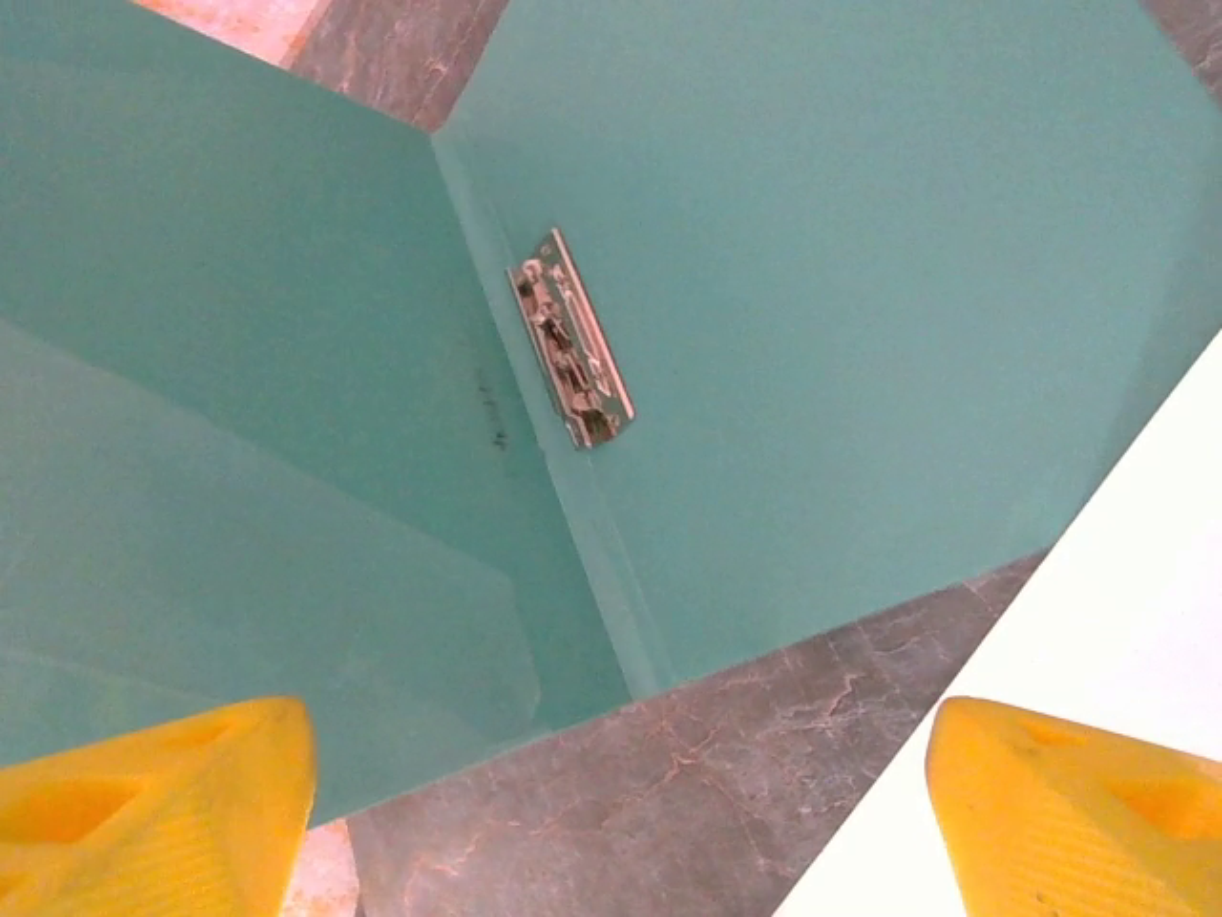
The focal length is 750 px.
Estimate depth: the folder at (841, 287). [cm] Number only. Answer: 24.2
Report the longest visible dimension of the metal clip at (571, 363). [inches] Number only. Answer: 3.7
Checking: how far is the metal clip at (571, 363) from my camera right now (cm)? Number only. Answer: 33.6
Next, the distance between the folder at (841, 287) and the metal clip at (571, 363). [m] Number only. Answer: 0.133
